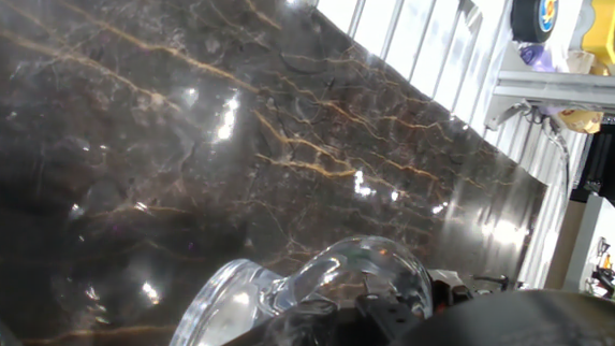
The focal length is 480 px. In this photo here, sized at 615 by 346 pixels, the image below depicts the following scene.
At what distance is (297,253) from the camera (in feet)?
1.155

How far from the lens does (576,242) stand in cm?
181.2

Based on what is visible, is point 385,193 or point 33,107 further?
point 385,193

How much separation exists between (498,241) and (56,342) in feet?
1.811

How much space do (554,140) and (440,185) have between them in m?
0.358

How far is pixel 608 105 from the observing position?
46.8 centimetres

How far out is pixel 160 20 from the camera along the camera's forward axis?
0.792 feet

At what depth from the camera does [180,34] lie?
25.1 centimetres

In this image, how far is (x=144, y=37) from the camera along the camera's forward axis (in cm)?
23.7

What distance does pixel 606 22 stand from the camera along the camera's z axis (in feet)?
2.013

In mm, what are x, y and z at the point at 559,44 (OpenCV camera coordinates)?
(312, -159, 593)

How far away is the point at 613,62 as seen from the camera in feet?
2.125

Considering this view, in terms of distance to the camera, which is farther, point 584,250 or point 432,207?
point 584,250

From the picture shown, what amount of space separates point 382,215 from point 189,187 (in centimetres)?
20.2

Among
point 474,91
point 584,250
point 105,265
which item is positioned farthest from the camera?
point 584,250

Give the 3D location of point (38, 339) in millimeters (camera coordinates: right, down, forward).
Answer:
(-125, 77, 231)

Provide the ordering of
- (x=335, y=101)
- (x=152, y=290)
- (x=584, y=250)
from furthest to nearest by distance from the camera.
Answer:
(x=584, y=250), (x=335, y=101), (x=152, y=290)

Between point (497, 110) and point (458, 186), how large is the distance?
0.332 feet

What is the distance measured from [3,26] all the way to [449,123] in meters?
0.383

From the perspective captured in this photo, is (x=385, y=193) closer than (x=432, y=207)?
Yes

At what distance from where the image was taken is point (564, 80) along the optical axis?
49.7 cm

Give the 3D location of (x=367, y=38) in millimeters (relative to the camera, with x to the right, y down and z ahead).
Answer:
(45, -101, 363)

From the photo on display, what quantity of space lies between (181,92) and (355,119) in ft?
0.495
